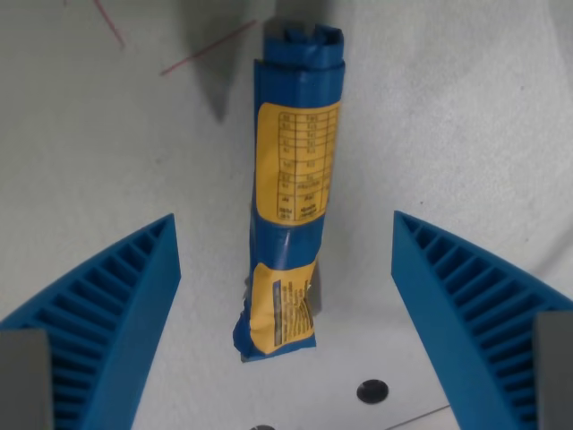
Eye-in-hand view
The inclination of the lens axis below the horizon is 65 deg.
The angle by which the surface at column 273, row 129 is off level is 41 deg.
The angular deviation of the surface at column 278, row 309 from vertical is 80 deg.
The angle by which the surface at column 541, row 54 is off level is 0 deg.
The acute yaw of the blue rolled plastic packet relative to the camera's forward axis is 7 deg.
